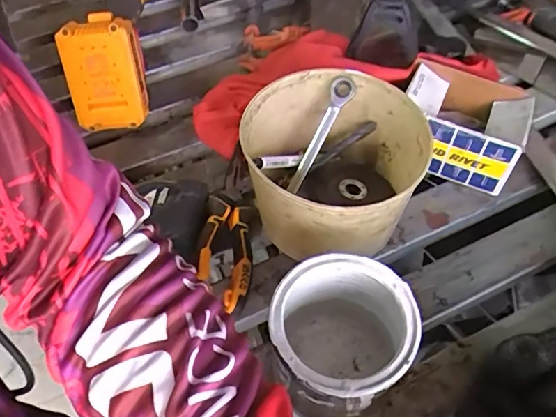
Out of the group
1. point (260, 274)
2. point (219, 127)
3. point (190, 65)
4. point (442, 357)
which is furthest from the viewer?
point (190, 65)

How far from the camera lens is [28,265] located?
0.24 meters

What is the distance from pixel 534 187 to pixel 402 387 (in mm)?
254

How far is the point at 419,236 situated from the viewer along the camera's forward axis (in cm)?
49.5

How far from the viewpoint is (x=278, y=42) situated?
2.216 feet

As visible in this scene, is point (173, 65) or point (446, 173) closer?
point (446, 173)

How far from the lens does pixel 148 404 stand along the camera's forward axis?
23.1cm

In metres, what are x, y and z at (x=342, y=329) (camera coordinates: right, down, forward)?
(0.056, 0.104, 0.430)

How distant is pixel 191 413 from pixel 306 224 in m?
0.22

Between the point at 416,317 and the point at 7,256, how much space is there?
9.75 inches

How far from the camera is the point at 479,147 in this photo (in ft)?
1.54

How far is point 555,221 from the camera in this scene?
493 mm

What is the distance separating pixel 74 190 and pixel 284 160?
0.825ft

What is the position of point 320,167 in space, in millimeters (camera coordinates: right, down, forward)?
(42, -42, 500)

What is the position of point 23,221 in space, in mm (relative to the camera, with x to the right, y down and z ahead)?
(-122, 6, 239)

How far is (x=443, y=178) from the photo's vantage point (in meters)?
0.53

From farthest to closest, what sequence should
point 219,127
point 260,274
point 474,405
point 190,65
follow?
point 190,65, point 219,127, point 260,274, point 474,405

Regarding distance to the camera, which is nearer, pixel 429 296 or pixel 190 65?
pixel 429 296

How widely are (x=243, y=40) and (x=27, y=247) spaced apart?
20.14 inches

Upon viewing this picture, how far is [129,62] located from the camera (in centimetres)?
53.1

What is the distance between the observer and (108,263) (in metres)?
0.27

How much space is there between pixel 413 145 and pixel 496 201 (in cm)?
13.3

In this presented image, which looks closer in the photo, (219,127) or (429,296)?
(429,296)
